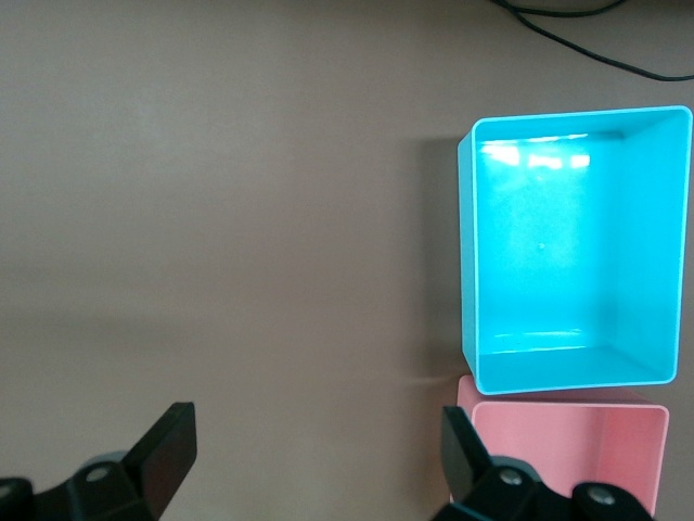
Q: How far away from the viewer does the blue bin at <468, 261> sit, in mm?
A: roughly 519 millimeters
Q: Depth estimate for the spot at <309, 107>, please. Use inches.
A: roughly 21.5 inches
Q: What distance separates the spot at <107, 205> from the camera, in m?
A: roughly 0.563 meters
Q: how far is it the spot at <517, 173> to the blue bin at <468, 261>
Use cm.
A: roughly 14.8 centimeters
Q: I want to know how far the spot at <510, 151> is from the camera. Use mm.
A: roughly 557 millimeters
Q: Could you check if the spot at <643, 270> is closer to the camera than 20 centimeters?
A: no
